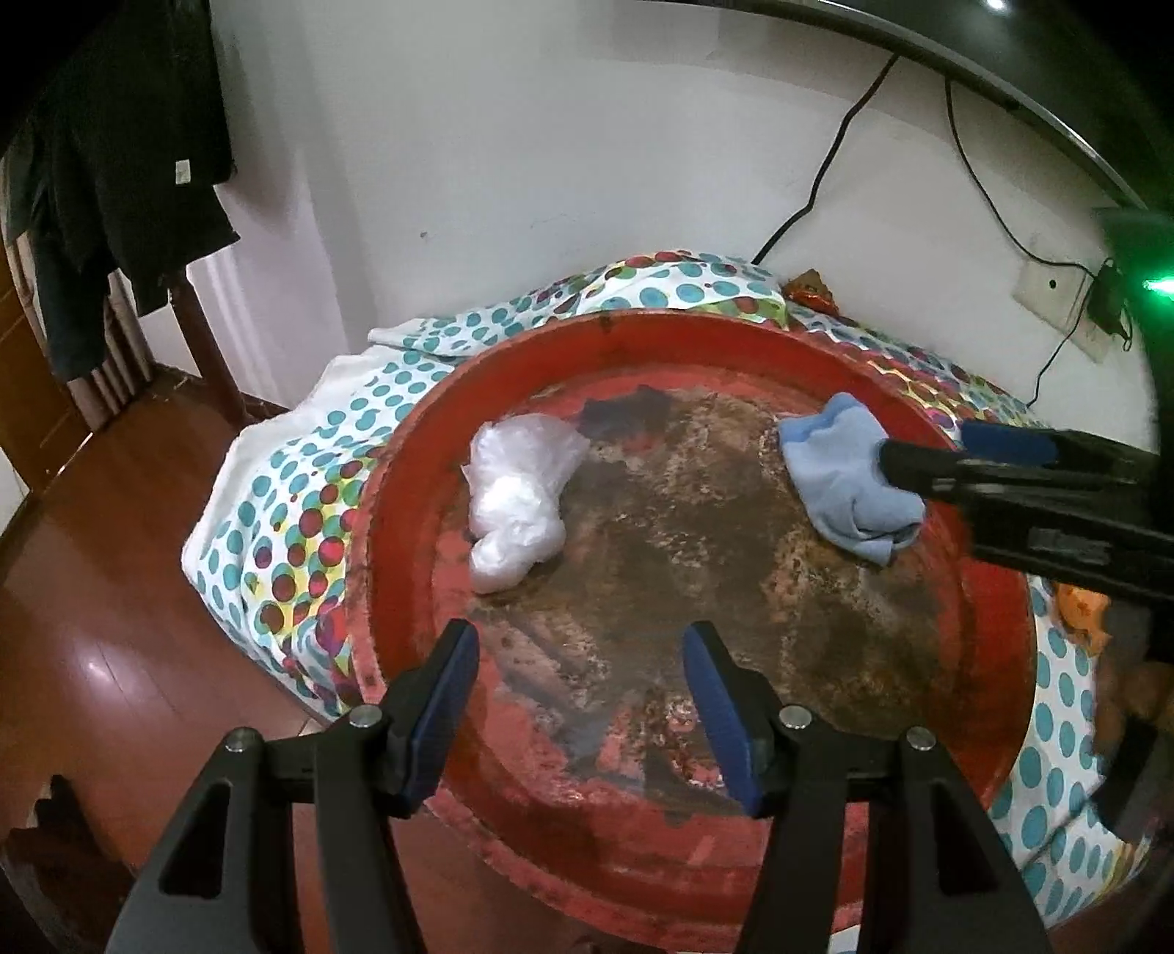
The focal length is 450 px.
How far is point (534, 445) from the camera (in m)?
0.181
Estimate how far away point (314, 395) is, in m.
0.497
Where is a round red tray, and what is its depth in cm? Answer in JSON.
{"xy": [580, 776], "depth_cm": 13.5}
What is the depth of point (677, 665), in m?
0.163
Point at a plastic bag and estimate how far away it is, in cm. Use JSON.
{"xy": [523, 461], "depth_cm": 17.8}
